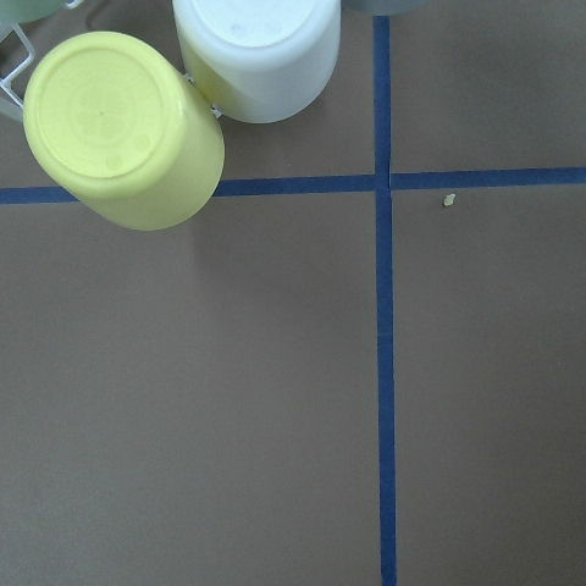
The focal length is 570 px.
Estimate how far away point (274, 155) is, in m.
0.35
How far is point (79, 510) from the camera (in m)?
0.37
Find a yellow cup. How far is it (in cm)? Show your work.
Location: (120, 128)
Edge pixels: (68, 190), (179, 72)
Span in pixels = √((179 − 68)² + (190 − 72)²) = 162 px
True span ≈ 5.6 cm
Distance from the camera = focal length × true span / span in pixels = 570 × 5.6 / 162 = 19.7 cm
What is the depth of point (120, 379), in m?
0.36
